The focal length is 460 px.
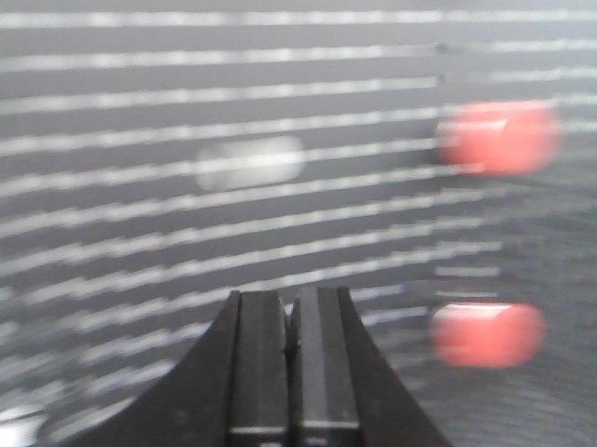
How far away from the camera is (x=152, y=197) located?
0.704ft

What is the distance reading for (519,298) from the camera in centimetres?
29.1

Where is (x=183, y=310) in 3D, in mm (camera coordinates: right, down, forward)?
(-52, 53, 226)

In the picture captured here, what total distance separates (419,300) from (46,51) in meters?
0.227

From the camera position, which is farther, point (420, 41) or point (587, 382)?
point (587, 382)

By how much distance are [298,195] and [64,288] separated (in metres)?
0.117

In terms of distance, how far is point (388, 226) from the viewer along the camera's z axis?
0.831 feet

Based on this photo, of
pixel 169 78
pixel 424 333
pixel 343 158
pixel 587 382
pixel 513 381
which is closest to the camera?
pixel 169 78

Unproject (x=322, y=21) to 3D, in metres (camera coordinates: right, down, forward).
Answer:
(0.017, -0.089, 0.227)

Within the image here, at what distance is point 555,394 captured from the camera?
324 mm

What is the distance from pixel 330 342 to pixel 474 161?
199mm

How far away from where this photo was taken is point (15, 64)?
19.2 cm

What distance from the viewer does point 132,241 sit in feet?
0.706

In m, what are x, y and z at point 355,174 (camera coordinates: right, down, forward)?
(0.036, -0.015, 0.242)

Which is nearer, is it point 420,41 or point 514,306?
point 420,41

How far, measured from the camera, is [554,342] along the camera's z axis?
0.312 meters

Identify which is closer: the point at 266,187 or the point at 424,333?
the point at 266,187

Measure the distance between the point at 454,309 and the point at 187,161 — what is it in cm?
17.6

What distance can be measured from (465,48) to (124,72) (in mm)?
178

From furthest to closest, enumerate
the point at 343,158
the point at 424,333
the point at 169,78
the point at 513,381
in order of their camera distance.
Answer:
the point at 513,381
the point at 424,333
the point at 343,158
the point at 169,78

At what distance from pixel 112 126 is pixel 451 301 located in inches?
8.27

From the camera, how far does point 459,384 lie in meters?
0.288

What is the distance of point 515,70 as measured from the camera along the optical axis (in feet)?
0.867
